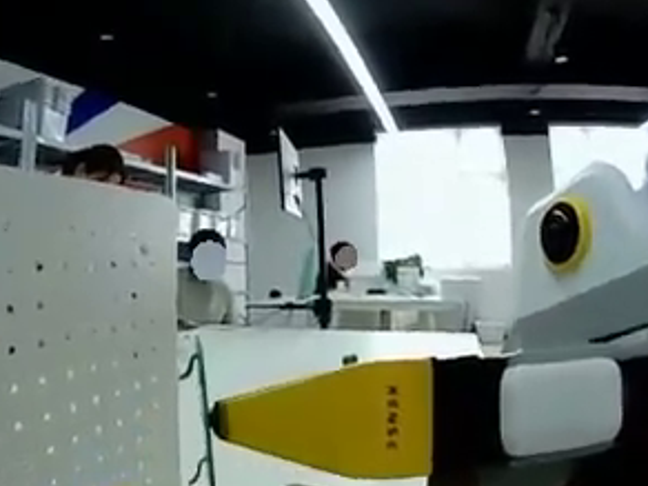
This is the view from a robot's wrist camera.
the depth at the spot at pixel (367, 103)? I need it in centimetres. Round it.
519 cm.

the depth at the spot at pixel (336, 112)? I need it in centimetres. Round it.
543 cm.

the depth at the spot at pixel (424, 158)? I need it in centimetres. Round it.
576 cm.

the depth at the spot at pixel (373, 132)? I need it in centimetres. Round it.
574 cm.

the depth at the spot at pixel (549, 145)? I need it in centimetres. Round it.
553 cm.

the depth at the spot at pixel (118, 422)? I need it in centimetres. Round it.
33 cm.

